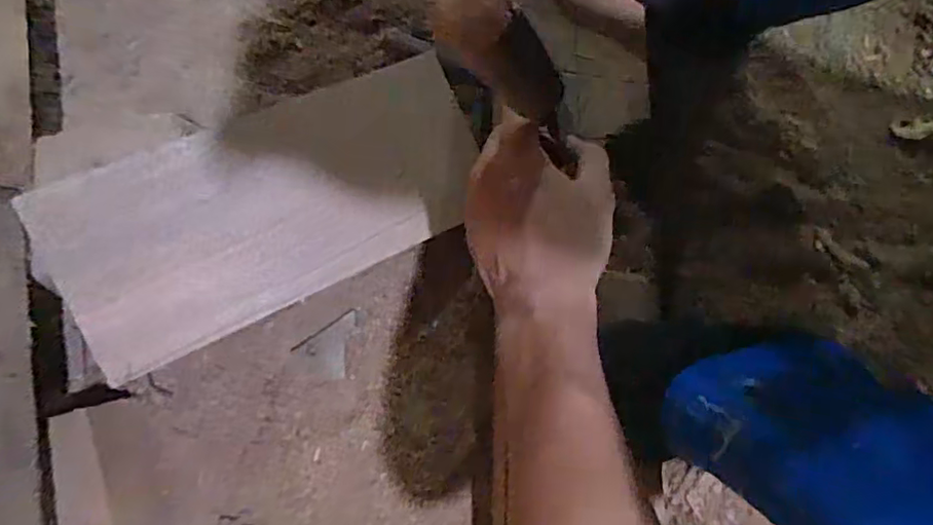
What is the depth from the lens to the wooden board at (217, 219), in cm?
43.9
